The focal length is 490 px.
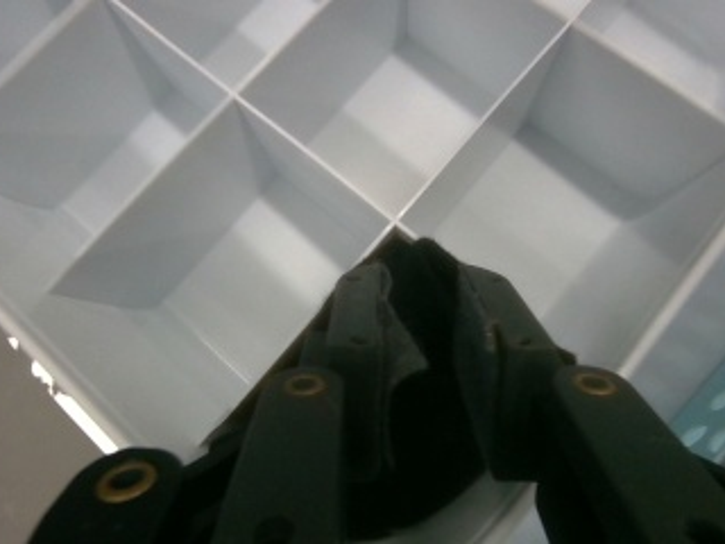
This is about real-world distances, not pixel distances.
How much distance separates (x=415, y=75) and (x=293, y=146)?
0.09 metres

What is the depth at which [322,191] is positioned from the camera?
16.5 centimetres

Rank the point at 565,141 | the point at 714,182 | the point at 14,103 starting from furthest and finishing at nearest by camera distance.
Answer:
the point at 565,141 → the point at 14,103 → the point at 714,182

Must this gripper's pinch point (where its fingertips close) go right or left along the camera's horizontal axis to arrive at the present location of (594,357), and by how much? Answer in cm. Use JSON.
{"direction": "right", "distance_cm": 7.1}

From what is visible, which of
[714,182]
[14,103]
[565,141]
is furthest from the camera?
[565,141]

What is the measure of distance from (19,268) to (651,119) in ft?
0.62

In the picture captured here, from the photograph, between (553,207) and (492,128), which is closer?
(492,128)

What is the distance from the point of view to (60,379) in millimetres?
106

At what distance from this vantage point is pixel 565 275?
18.1 centimetres

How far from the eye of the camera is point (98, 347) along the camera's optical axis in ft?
0.44

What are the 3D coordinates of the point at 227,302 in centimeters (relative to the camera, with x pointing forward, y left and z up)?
(18.7, 5.1, -1.2)

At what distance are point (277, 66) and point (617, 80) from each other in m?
0.10

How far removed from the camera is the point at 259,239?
19.1 centimetres

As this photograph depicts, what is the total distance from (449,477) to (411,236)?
0.05 m

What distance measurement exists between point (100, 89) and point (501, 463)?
183mm

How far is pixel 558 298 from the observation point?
0.18m

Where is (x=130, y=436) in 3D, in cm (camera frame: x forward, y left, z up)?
(10.4, 4.9, -3.5)

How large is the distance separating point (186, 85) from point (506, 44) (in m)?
0.12

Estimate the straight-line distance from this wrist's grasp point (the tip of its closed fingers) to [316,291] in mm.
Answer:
79

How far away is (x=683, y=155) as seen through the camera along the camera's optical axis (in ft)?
0.49

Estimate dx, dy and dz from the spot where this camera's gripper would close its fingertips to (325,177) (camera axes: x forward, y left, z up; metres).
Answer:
(0.033, 0.022, 0.036)

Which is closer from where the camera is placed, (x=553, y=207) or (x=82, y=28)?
(x=82, y=28)

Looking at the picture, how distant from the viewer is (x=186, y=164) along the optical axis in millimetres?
147

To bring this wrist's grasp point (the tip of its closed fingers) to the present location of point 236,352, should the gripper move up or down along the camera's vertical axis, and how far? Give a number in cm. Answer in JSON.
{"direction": "down", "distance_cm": 2.1}

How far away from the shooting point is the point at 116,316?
0.530 feet

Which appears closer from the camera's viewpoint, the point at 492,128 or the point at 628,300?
the point at 492,128

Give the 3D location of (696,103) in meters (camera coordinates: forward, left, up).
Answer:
(0.134, -0.093, 0.047)
